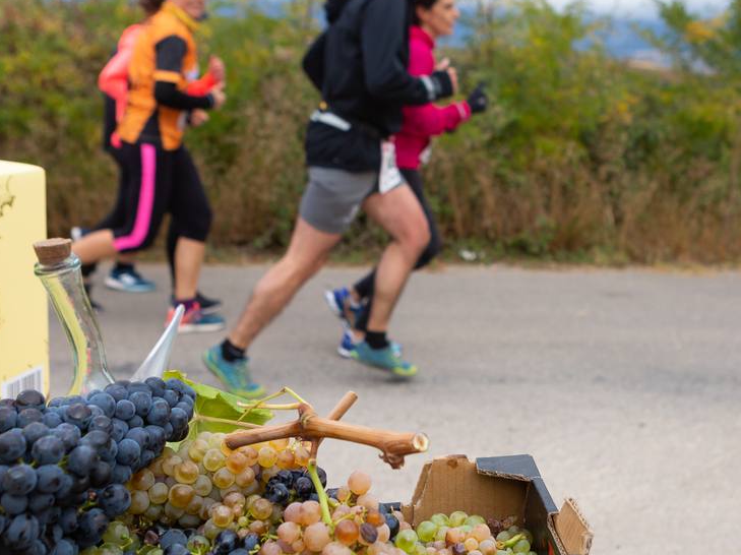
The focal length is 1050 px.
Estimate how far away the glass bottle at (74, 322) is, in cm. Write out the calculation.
Opposite edges: (49, 238), (91, 390)
Real size ≈ 23.8 cm
Apparent size = √((91 - 49)² + (390 - 238)²) = 158 px
Distance = focal length × real size / apparent size = 1050 × 23.8 / 158 = 158.2 cm
